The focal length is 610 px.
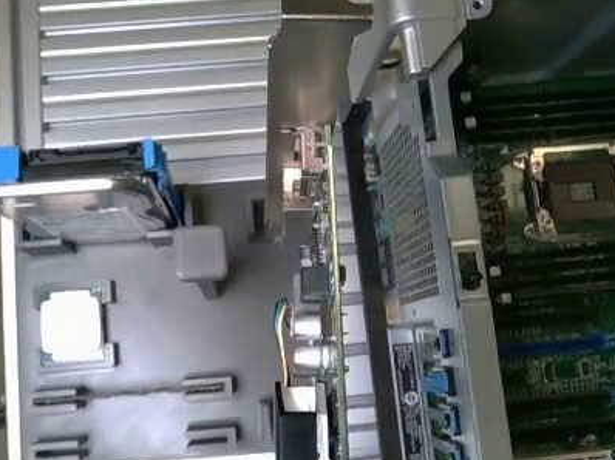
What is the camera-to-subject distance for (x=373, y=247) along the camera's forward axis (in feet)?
1.525

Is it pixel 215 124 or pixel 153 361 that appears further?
pixel 215 124

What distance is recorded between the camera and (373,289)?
460mm

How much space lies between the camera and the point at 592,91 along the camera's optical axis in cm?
50.3

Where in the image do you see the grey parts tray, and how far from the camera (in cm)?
[125, 366], 44.1 cm

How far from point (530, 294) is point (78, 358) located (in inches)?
13.41

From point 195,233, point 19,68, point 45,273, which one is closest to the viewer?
point 195,233

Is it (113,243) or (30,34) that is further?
(30,34)

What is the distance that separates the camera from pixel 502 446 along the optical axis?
29.7 centimetres

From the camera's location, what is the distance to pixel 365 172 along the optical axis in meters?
0.469

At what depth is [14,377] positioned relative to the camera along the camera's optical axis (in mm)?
434

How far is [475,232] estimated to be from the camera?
316 millimetres

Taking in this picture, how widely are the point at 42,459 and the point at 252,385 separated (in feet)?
0.519

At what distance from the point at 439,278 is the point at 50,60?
14.28 inches

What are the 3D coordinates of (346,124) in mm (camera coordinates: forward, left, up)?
(484, -30, 82)

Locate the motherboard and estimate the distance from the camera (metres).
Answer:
(603, 287), 0.474 metres

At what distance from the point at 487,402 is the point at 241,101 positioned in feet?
1.011

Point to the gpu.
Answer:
(312, 351)

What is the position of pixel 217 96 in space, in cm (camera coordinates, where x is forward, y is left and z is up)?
(49.6, 7.4, 10.8)

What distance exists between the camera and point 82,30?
500 millimetres
